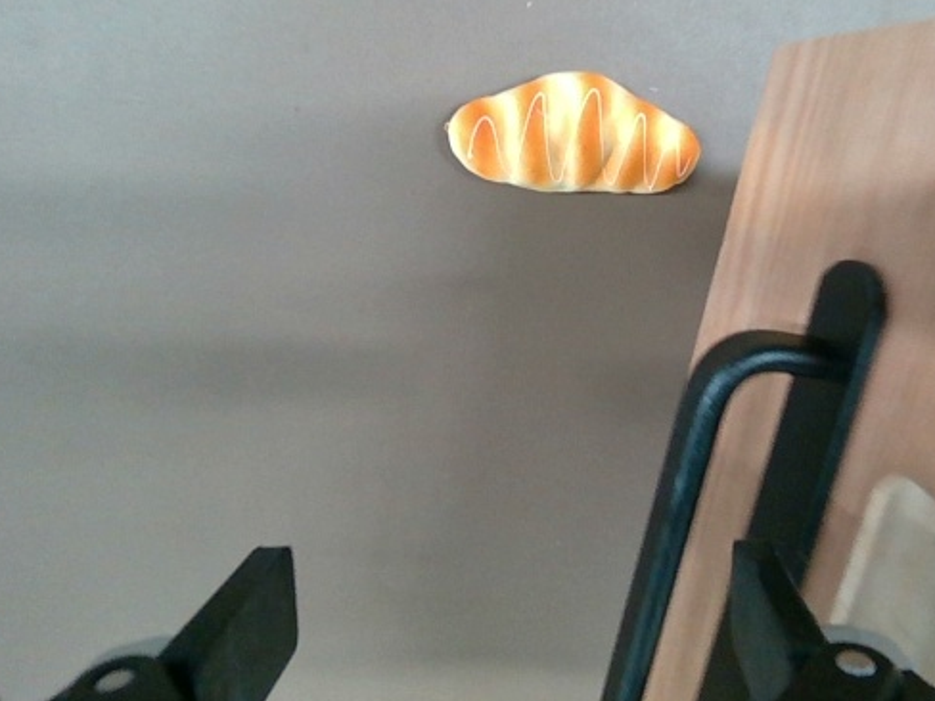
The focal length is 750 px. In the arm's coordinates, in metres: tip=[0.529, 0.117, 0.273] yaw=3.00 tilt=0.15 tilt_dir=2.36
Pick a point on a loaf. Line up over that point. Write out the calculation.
Loaf: at (560, 133)
Going straight down, the gripper lands at: (483, 258)
Error right in the picture ≈ 0.040 m
Error up in the picture ≈ 0.071 m
Picture right, in the arm's axes = (cos(yaw), sin(yaw)) = (cos(3.00), sin(3.00)) = (-0.990, 0.141)
Picture up, in the arm's axes = (-sin(yaw), cos(yaw)) = (-0.141, -0.990)
Move = error right · picture right + error up · picture up = 0.040 · (-0.990, 0.141) + 0.071 · (-0.141, -0.990) = (-0.050, -0.065) m
Goal = tip + move = (0.529, 0.117) + (-0.050, -0.065) = (0.479, 0.052) m
Length of the move = √((-0.050)² + (-0.065)²) = 0.082 m
Lined up to begin with (within 0.02 m)? 0.082 ≥ 0.02, so no
